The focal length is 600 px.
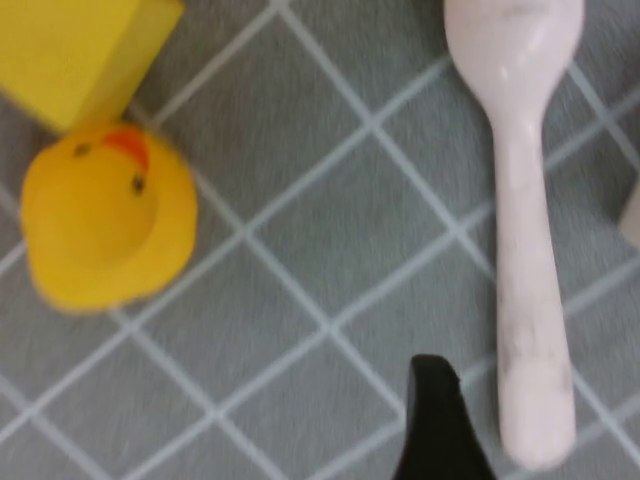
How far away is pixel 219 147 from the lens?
7.03 inches

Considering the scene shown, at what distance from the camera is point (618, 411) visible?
0.194 m

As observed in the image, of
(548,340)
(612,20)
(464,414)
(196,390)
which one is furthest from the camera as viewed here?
(196,390)

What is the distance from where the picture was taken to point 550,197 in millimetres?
176

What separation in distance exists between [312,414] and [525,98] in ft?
0.390

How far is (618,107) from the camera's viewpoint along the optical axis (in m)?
0.168

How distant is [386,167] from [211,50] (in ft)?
0.196

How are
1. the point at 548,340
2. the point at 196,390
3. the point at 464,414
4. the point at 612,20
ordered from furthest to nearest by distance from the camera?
1. the point at 196,390
2. the point at 548,340
3. the point at 612,20
4. the point at 464,414

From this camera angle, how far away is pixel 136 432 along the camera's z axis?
210 millimetres

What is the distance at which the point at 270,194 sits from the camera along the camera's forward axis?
18.2 centimetres

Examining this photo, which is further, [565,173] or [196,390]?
[196,390]

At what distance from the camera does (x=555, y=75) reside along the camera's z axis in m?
0.151

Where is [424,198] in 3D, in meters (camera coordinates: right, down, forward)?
(0.032, -0.015, 0.178)

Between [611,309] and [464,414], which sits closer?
[464,414]

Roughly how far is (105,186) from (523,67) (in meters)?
0.108

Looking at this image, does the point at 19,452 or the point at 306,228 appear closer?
the point at 306,228

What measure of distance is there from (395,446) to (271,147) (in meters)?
0.108

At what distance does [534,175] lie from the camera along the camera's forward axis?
0.556 feet

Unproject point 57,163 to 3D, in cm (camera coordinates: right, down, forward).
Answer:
(-6.4, -2.1, 15.0)

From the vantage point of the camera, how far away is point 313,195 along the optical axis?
7.11 inches

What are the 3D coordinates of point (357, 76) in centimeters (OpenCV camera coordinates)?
(1.2, -4.8, 17.0)

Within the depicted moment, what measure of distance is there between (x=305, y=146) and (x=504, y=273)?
7.0 centimetres

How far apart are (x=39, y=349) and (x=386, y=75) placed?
143mm
